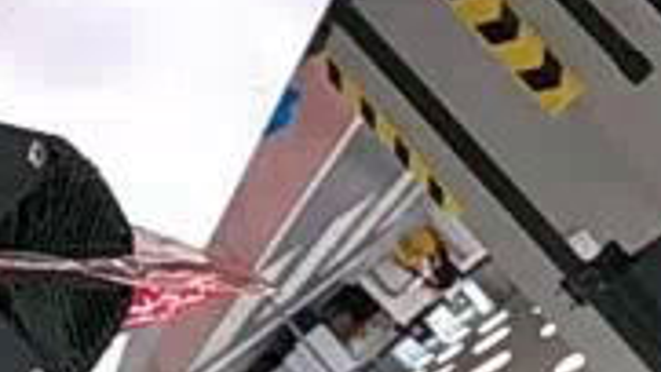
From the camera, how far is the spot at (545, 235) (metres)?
It's roughly 1.575 m from the lens.
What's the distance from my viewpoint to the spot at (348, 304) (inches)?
It's about 445.8 in away.
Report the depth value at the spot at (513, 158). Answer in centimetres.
Estimated at 254.5 cm.
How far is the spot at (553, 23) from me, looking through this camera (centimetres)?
It's roughly 242.7 cm from the lens.
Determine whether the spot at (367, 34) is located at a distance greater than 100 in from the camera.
no
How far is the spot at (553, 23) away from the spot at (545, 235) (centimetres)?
Close to 106.6 cm.
